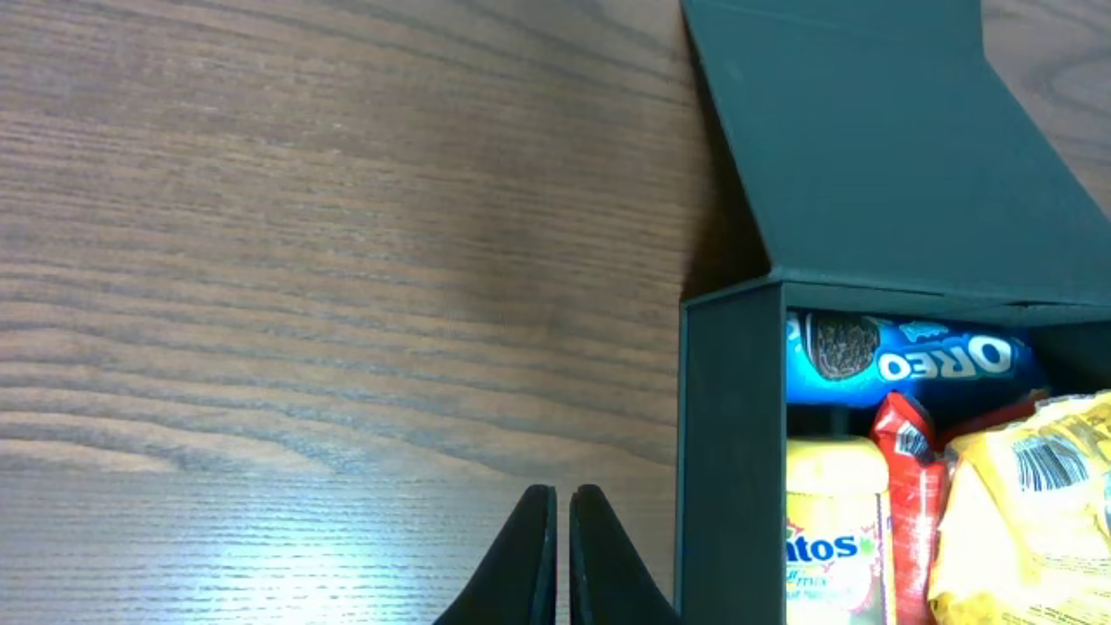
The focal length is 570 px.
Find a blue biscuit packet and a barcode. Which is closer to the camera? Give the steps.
Blue biscuit packet: pixel (962, 367), depth ≈ 26.5 cm
Barcode: pixel (1051, 462), depth ≈ 21.5 cm
Compare the depths: 21.5 < 26.5
Closer to the camera: barcode
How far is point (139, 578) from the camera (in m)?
0.22
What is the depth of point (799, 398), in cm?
25.1
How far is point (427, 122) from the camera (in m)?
0.27
